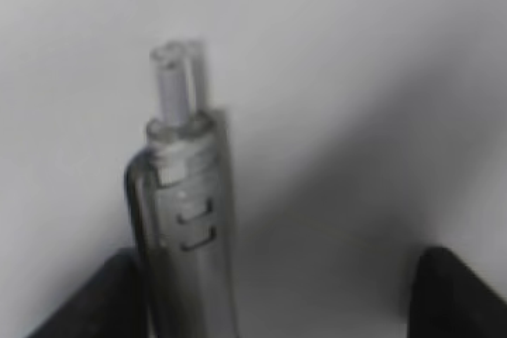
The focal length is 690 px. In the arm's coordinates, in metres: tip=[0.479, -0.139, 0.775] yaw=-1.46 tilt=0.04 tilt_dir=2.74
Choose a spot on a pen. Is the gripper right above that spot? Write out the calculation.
Pen: at (195, 317)
Where the gripper would land: (280, 298)
Error right in the picture ~ -0.015 m
Error up in the picture ~ 0.004 m
Picture right, in the arm's axes = (cos(yaw), sin(yaw)) = (cos(-1.46), sin(-1.46)) = (0.111, -0.994)
Picture up, in the arm's axes = (-sin(yaw), cos(yaw)) = (0.994, 0.111)
Move = error right * picture right + error up * picture up = -0.015 * (0.111, -0.994) + 0.004 * (0.994, 0.111) = (0.002, 0.015) m
New position = tip + move = (0.479, -0.139) + (0.002, 0.015) = (0.481, -0.124) m
Distance to move = sqrt(0.002**2 + 0.015**2) = 0.015 m
Lined up (within 0.02 m)? 0.015 < 0.02, so yes
